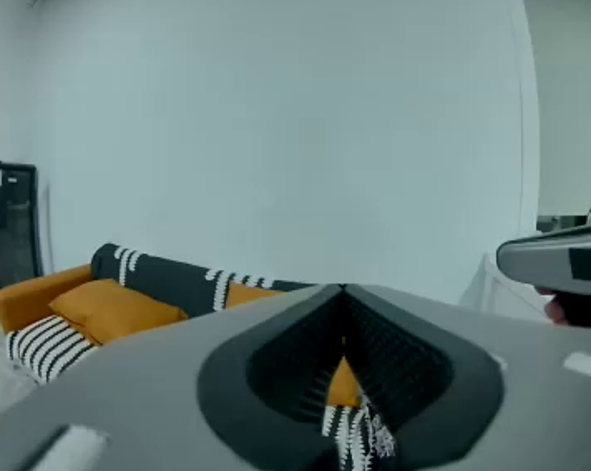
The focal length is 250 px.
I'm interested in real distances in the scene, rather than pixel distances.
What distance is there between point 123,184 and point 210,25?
960mm

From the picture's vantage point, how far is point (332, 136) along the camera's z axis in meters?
0.946

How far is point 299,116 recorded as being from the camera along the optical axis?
0.964m

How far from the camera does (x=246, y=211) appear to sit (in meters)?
1.115

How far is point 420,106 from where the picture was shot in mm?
821

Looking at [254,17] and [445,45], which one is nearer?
[445,45]

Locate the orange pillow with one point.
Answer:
[122, 309]

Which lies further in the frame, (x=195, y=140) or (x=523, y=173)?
(x=195, y=140)

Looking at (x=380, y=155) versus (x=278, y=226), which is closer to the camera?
(x=380, y=155)

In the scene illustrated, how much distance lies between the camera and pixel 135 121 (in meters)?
1.202

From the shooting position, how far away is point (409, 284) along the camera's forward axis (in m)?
1.000

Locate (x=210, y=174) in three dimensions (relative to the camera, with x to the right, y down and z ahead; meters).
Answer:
(-0.397, -0.262, 1.129)

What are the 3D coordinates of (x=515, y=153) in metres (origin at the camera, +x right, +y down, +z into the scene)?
(0.911, -0.300, 0.752)

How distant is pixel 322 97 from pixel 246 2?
26.56 inches

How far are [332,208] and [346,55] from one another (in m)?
0.659

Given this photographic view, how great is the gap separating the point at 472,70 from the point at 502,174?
0.477 meters

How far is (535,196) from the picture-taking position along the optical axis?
767 mm

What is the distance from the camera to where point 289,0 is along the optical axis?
852 millimetres
